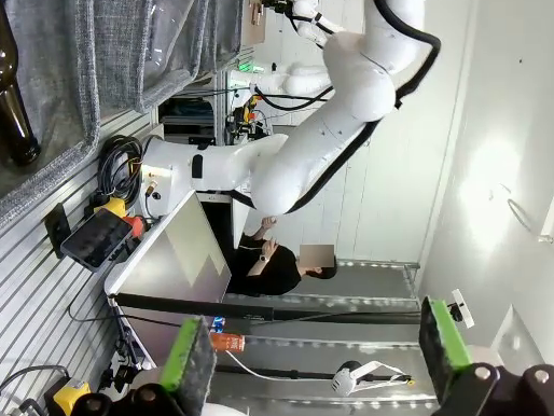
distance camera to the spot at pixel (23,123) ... 26 centimeters
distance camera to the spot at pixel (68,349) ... 63 centimeters
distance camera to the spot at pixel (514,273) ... 240 centimeters
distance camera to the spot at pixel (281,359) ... 340 centimeters
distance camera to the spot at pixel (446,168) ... 390 centimeters
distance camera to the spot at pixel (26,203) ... 22 centimeters
